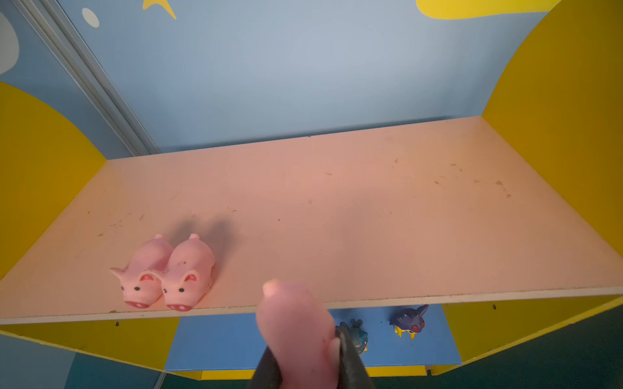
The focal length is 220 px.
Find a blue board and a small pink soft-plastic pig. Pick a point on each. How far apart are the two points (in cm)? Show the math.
Blue board: at (217, 342), depth ≈ 38.1 cm
Small pink soft-plastic pig: at (185, 277), depth ≈ 14.4 cm
Difference in the image plane ≈ 19.0 cm
Depth difference = 38.1 - 14.4 = 23.7 cm
Total distance = sqrt(difference in the image plane^2 + depth difference^2) = sqrt(19.0^2 + 23.7^2) = 30.4 cm
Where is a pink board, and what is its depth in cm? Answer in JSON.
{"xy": [414, 214], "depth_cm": 18.3}
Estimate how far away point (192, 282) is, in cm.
14.8
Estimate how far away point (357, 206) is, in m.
0.195
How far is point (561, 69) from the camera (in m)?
0.171
